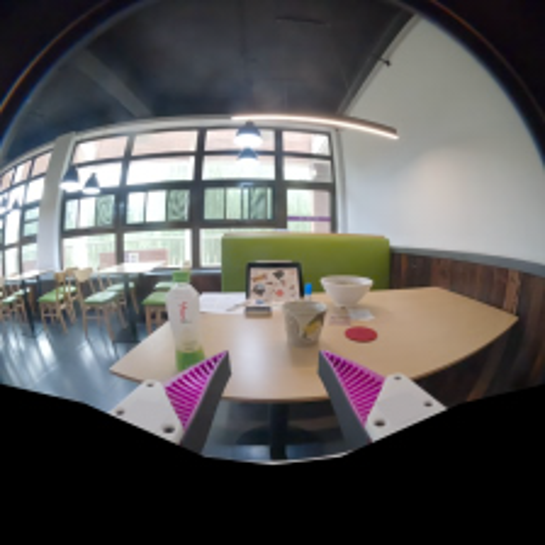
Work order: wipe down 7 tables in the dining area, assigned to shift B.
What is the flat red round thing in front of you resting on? The red round thing is on the light wooden table.
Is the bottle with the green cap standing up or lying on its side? Standing upright
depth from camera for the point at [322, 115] 1.1 m
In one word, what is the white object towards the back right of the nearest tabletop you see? Bowl
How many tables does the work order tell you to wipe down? The work order says to wipe down 7 tables.
